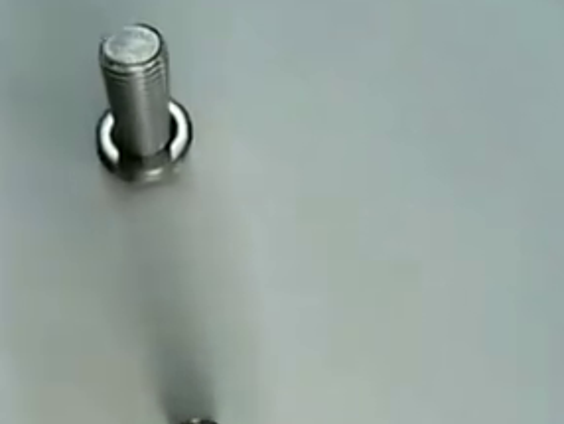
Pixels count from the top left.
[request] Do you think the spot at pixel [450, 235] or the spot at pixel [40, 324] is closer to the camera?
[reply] the spot at pixel [40, 324]
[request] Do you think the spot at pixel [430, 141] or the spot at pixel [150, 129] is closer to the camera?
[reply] the spot at pixel [150, 129]
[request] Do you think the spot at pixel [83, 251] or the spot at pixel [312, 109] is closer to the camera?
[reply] the spot at pixel [83, 251]
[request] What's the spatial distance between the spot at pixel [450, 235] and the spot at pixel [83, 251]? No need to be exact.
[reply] 155 millimeters
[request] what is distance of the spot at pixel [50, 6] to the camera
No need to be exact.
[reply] 176 millimeters
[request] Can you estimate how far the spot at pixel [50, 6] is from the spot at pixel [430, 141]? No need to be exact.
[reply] 202 millimeters
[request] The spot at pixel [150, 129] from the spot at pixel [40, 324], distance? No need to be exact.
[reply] 80 millimeters
